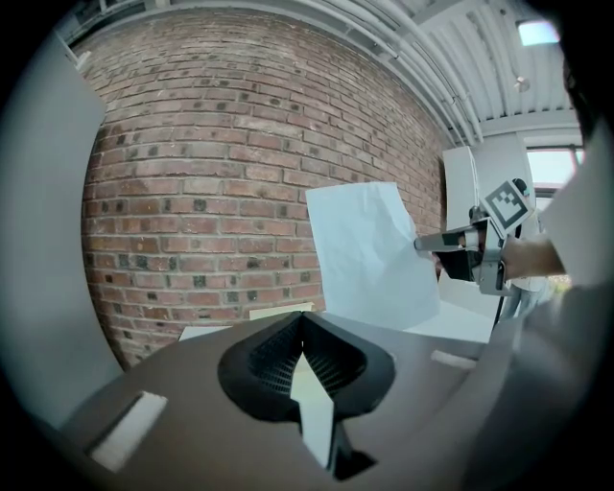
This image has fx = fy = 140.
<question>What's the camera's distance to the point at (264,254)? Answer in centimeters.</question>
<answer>Roughly 46.5 cm from the viewpoint.</answer>
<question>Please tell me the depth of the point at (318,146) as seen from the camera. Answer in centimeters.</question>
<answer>49.1 cm, roughly.</answer>
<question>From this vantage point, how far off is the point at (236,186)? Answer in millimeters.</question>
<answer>That's 402 mm.</answer>
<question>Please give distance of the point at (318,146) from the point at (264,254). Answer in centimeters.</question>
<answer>Around 45.1 cm.</answer>
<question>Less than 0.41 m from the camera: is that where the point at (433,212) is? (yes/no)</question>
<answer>No.</answer>
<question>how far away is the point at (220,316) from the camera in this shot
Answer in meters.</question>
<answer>It's 0.424 m away.</answer>
